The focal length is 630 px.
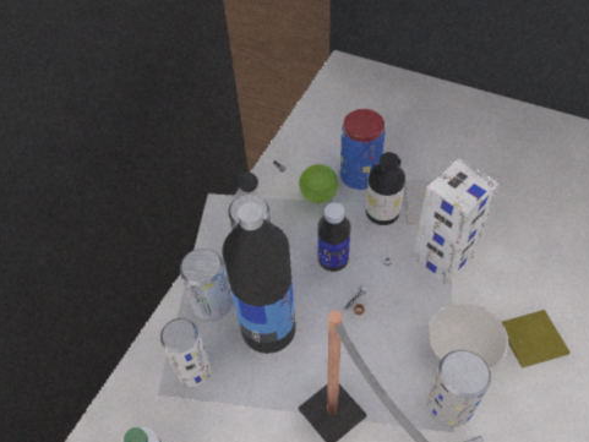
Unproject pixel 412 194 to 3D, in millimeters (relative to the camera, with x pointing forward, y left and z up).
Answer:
(1153, -209, 47)

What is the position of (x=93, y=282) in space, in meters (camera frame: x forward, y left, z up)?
(1.370, 0.442, -0.135)

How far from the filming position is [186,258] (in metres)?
0.95

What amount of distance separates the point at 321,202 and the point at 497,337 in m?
0.37

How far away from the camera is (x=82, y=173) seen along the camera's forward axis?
47.33 inches

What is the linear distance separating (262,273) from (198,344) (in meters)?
0.16

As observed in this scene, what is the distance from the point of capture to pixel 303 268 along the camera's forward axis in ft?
3.53

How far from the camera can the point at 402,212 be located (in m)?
1.14

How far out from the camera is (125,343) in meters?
1.61

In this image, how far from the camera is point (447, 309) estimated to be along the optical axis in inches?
39.19

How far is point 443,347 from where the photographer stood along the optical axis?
38.58 inches

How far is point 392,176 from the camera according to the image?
1.03m

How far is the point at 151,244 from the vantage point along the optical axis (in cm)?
154.9

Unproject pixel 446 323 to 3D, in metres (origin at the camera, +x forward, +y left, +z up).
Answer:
(0.999, -0.234, -0.160)

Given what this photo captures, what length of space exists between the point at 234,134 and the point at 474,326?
0.98 m

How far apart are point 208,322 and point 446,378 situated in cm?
38.8

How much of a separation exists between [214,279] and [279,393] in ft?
0.65
